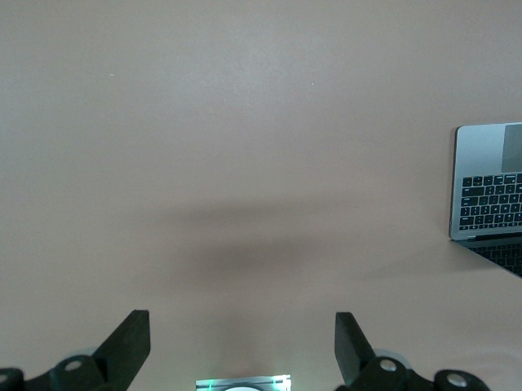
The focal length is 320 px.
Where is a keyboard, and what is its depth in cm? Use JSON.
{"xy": [492, 197], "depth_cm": 57.4}
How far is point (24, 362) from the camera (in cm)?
61.5
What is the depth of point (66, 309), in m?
0.594
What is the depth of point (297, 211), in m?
0.569
